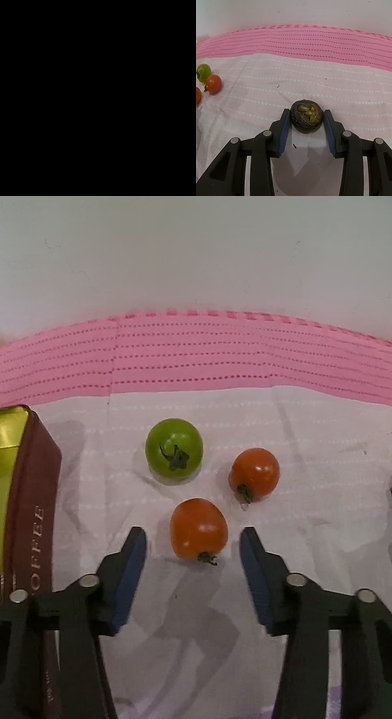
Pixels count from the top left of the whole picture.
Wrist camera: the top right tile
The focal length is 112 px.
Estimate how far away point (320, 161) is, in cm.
9.4
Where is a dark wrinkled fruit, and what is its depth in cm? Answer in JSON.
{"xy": [306, 118], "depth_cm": 10.7}
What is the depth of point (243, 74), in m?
0.166
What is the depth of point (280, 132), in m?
0.080
